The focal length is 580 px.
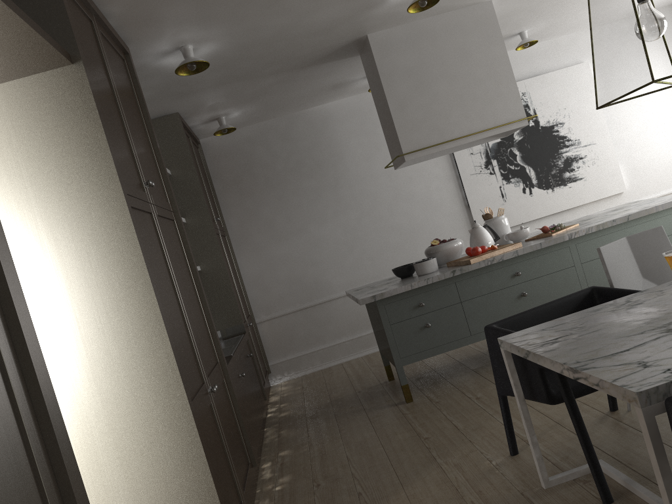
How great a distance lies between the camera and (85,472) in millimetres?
1959

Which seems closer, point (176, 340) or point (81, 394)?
point (81, 394)

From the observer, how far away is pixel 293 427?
12.7 ft

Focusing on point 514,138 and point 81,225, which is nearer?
point 81,225

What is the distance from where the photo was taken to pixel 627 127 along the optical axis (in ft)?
18.8

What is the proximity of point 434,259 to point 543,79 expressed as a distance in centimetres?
284

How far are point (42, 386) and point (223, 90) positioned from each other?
3.46 m

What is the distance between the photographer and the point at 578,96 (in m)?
5.64

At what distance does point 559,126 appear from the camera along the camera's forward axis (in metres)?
5.63

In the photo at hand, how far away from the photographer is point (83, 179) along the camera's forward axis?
6.45ft

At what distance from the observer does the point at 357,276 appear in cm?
550

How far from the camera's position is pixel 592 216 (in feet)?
14.0

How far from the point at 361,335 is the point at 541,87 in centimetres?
294

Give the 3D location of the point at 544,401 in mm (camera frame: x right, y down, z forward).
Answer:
(758, 543, 2118)

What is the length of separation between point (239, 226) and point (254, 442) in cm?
257

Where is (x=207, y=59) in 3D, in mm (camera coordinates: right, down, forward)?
(-774, -1156, 3493)

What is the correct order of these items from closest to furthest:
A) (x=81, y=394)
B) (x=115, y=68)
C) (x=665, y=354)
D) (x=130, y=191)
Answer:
(x=665, y=354) < (x=81, y=394) < (x=130, y=191) < (x=115, y=68)

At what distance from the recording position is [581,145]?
18.5ft

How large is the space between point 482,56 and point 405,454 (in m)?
2.67

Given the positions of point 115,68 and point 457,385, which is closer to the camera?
point 115,68

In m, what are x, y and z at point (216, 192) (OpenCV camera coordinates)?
(-1.11, -0.55, 5.40)

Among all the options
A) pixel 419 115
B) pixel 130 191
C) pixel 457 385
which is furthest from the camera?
pixel 419 115

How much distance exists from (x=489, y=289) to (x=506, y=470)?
1498 mm
